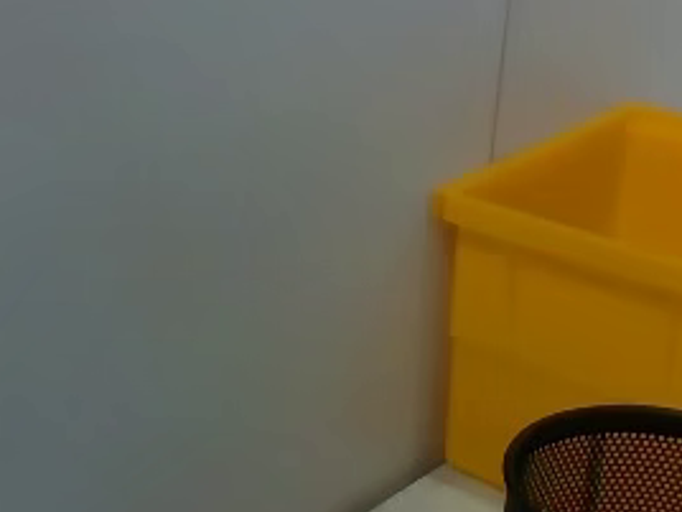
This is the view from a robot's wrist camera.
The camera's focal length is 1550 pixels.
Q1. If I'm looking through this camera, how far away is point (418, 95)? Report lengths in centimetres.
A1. About 54.1cm

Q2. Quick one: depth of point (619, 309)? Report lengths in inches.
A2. About 21.2in

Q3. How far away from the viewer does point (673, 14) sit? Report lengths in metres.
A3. About 0.672m

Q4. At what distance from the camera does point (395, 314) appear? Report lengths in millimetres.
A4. About 571mm

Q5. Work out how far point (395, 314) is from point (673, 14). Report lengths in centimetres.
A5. About 19.5cm

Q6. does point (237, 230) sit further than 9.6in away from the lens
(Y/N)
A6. Y

